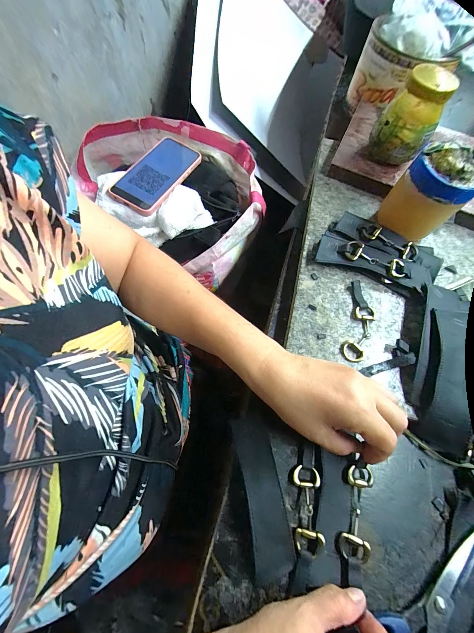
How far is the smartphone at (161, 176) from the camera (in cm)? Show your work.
Edges: (186, 146), (127, 205)
True size across the line of sight ≈ 14.2 cm
Apparent size = √((186 − 127)² + (205 − 146)²) = 83 px
Focal length ≈ 250 px
Depth = focal length × true size ÷ apparent size = 250 × 14.2 ÷ 83 = 42.8 cm
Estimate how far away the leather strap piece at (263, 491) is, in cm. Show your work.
Edges: (247, 416), (275, 585)
True size across the line of sight ≈ 15.8 cm
Apparent size = √((275 − 247)² + (585 − 416)²) = 171 px
Depth = focal length × true size ÷ apparent size = 250 × 15.8 ÷ 171 = 23.1 cm
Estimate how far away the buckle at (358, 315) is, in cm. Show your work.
Edges: (359, 280), (349, 362)
True size across the line of sight ≈ 9.4 cm
Apparent size = √((359 − 349)² + (362 − 280)²) = 83 px
Depth = focal length × true size ÷ apparent size = 250 × 9.4 ÷ 83 = 28.3 cm
